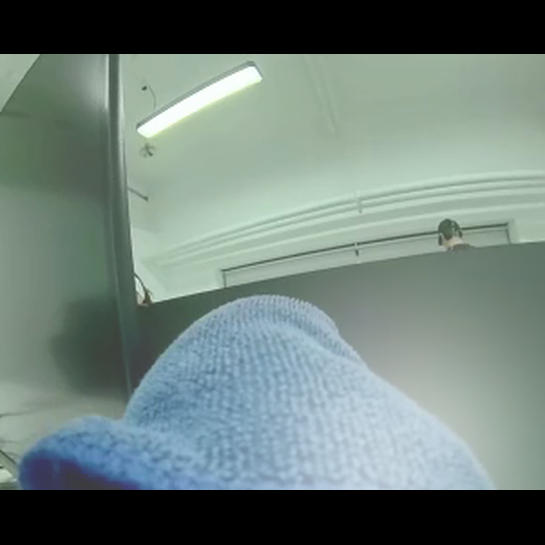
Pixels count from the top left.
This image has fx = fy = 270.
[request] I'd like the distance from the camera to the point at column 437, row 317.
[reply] 0.15 m.
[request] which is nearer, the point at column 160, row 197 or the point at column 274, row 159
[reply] The point at column 274, row 159.
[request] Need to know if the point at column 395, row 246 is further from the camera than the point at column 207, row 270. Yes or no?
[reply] No.
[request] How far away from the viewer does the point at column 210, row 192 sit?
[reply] 3.61 m.
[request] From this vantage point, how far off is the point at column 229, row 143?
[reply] 3.39 m.
